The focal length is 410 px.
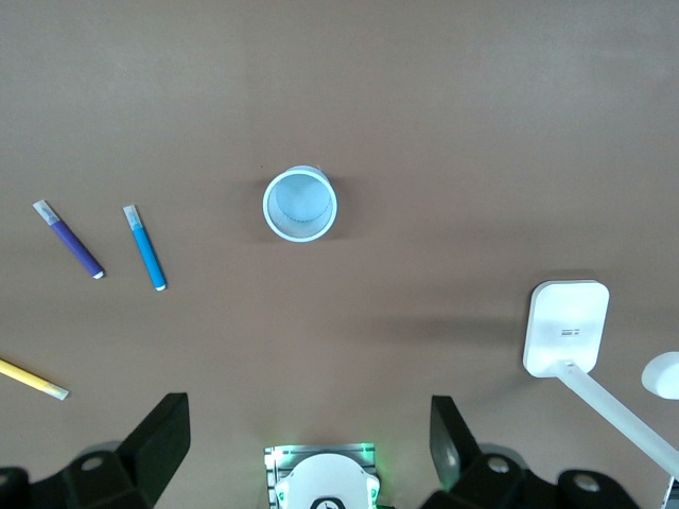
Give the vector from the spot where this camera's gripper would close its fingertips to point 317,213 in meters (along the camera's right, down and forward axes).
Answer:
(-0.024, -0.122, 0.434)

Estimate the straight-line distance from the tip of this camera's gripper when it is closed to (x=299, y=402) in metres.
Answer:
0.574

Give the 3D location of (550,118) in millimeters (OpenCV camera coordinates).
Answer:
(294, -195, 577)

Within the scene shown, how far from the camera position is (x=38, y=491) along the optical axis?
102mm

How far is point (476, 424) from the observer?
0.729 metres

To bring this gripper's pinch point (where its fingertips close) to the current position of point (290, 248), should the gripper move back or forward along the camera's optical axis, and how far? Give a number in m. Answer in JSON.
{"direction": "forward", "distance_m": 0.455}

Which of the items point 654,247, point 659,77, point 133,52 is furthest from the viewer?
point 654,247

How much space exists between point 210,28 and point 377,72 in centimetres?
22.4

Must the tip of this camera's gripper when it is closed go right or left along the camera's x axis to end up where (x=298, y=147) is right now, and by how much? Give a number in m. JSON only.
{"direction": "left", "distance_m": 0.050}

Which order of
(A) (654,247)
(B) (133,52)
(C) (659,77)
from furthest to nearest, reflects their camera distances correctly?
1. (A) (654,247)
2. (C) (659,77)
3. (B) (133,52)

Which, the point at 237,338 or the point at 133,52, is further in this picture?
the point at 237,338

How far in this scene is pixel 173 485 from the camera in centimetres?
74.4

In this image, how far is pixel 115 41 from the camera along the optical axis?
527 millimetres

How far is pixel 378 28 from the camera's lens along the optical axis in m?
0.534

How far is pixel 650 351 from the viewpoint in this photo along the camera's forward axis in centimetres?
69.8

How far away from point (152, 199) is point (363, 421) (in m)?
0.501

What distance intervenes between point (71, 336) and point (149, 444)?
65.5cm

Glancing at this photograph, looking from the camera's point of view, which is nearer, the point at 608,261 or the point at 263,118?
the point at 263,118

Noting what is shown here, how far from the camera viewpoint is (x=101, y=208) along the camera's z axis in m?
0.590

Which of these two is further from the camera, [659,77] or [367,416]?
[367,416]

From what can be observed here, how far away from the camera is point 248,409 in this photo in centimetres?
70.2

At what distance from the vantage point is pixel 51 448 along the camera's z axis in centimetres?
71.0

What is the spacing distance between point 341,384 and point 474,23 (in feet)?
1.885

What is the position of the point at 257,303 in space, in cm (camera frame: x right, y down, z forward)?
(-13.3, 7.5, 64.4)

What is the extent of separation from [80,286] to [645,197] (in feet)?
2.864

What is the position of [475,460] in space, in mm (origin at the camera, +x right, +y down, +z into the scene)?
(36, 55, 109)

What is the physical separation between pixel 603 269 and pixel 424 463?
0.458 m
